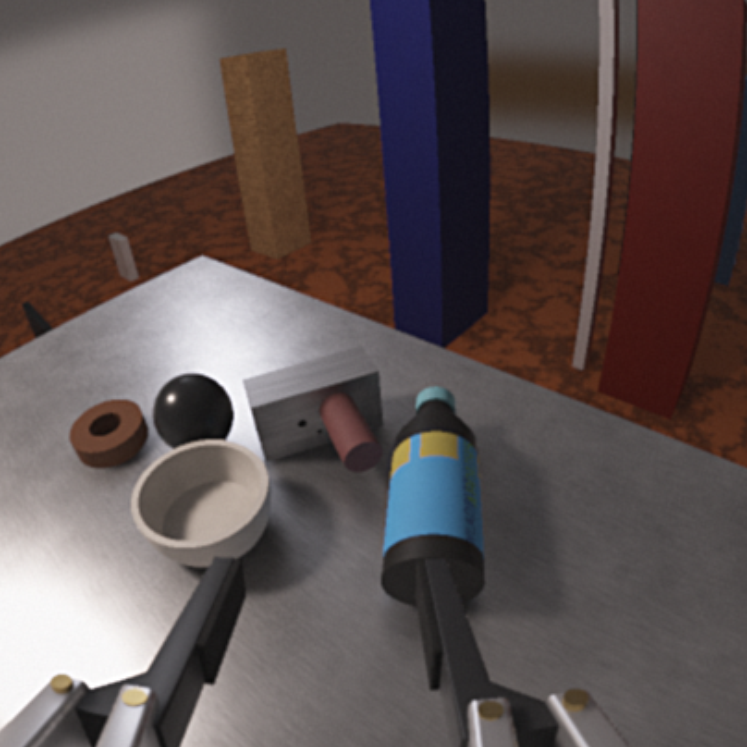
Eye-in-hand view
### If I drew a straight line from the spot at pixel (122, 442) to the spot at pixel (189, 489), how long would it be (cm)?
8

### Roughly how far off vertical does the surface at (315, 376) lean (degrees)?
90

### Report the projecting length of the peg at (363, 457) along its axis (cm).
6

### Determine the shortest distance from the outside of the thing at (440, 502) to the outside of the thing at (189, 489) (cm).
8

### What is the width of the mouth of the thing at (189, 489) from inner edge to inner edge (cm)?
9

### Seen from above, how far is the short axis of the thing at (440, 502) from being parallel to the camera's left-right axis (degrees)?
9

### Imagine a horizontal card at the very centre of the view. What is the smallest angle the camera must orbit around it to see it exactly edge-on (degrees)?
37

